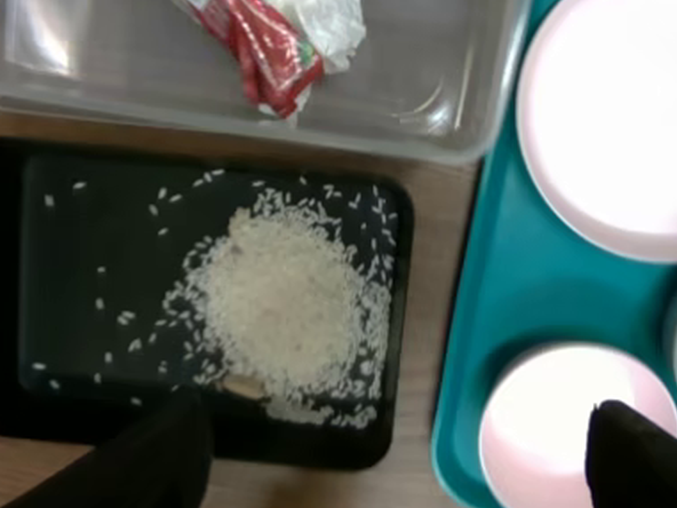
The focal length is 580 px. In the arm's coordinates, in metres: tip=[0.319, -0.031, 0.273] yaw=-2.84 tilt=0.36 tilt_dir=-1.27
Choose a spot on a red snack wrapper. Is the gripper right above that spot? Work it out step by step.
Red snack wrapper: at (231, 15)
Spot straight below the gripper: (400, 230)
Gap right in the picture ~ -0.091 m
Gap up in the picture ~ 0.121 m
Picture right, in the arm's axes = (cos(yaw), sin(yaw)) = (cos(-2.84), sin(-2.84)) = (-0.955, -0.297)
Picture up, in the arm's axes = (-sin(yaw), cos(yaw)) = (0.297, -0.955)
Move = gap right * picture right + gap up * picture up = -0.091 * (-0.955, -0.297) + 0.121 * (0.297, -0.955) = (0.123, -0.089) m
New position = tip + move = (0.319, -0.031) + (0.123, -0.089) = (0.442, -0.120) m
Length of the move = sqrt(0.123**2 + (-0.089)**2) = 0.152 m
Lined up (within 0.02 m)? 0.152 >= 0.02, so no
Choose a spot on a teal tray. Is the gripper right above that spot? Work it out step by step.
Teal tray: at (514, 299)
Spot straight below the gripper: (400, 230)
Gap right in the picture ~ 0.076 m
Gap up in the picture ~ -0.046 m
Picture right, in the arm's axes = (cos(yaw), sin(yaw)) = (cos(-2.84), sin(-2.84)) = (-0.955, -0.297)
Picture up, in the arm's axes = (-sin(yaw), cos(yaw)) = (0.297, -0.955)
Move = gap right * picture right + gap up * picture up = 0.076 * (-0.955, -0.297) + (-0.046) * (0.297, -0.955) = (-0.086, 0.021) m
New position = tip + move = (0.319, -0.031) + (-0.086, 0.021) = (0.233, -0.010) m
Length of the move = sqrt((-0.086)**2 + 0.021**2) = 0.089 m
Lined up (within 0.02 m)? 0.089 >= 0.02, so no
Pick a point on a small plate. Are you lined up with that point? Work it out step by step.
Small plate: at (569, 450)
Spot straight below the gripper: (400, 230)
Gap right in the picture ~ 0.116 m
Gap up in the picture ~ -0.149 m
Picture right, in the arm's axes = (cos(yaw), sin(yaw)) = (cos(-2.84), sin(-2.84)) = (-0.955, -0.297)
Picture up, in the arm's axes = (-sin(yaw), cos(yaw)) = (0.297, -0.955)
Move = gap right * picture right + gap up * picture up = 0.116 * (-0.955, -0.297) + (-0.149) * (0.297, -0.955) = (-0.155, 0.108) m
New position = tip + move = (0.319, -0.031) + (-0.155, 0.108) = (0.164, 0.077) m
Length of the move = sqrt((-0.155)**2 + 0.108**2) = 0.189 m
Lined up (within 0.02 m)? 0.189 >= 0.02, so no
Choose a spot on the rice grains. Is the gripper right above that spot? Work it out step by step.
Rice grains: at (286, 299)
Spot straight below the gripper: (400, 230)
Gap right in the picture ~ -0.073 m
Gap up in the picture ~ -0.047 m
Picture right, in the arm's axes = (cos(yaw), sin(yaw)) = (cos(-2.84), sin(-2.84)) = (-0.955, -0.297)
Picture up, in the arm's axes = (-sin(yaw), cos(yaw)) = (0.297, -0.955)
Move = gap right * picture right + gap up * picture up = -0.073 * (-0.955, -0.297) + (-0.047) * (0.297, -0.955) = (0.056, 0.067) m
New position = tip + move = (0.319, -0.031) + (0.056, 0.067) = (0.375, 0.036) m
Length of the move = sqrt(0.056**2 + 0.067**2) = 0.087 m
Lined up (within 0.02 m)? 0.087 >= 0.02, so no
